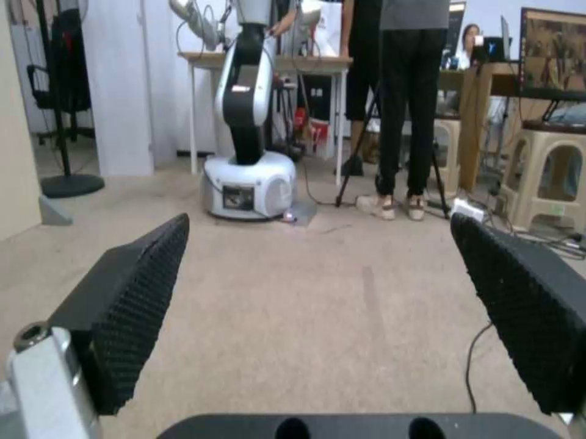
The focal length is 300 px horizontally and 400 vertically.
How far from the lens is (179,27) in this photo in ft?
7.96

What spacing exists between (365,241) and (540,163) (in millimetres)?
992

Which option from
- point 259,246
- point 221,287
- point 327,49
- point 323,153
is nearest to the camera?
point 221,287

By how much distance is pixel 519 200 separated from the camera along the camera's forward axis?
5.300ft

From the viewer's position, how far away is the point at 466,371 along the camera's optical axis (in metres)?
0.78

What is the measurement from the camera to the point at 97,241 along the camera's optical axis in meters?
1.28

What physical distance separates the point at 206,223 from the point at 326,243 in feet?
2.01

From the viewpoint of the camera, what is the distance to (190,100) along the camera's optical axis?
2.11m

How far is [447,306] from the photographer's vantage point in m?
1.02

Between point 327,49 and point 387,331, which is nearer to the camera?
point 387,331

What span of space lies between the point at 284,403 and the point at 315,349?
0.566ft

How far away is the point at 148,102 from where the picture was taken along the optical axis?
80.01 inches

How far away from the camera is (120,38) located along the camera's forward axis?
1884 millimetres

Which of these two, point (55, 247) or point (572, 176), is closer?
point (55, 247)

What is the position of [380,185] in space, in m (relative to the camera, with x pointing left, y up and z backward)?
(-0.488, 0.138, -1.691)

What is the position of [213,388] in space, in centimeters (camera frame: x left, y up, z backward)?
(19.1, -30.3, -70.4)

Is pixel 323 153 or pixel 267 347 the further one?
pixel 323 153

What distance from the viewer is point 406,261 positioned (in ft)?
4.16

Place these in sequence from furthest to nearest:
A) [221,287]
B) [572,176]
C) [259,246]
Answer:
[572,176] → [259,246] → [221,287]

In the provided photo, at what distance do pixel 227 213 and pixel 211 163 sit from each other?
216 millimetres

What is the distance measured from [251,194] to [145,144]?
1051 millimetres

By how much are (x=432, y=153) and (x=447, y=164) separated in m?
0.62

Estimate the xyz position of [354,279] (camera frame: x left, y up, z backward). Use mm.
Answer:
(-227, -175, -1130)
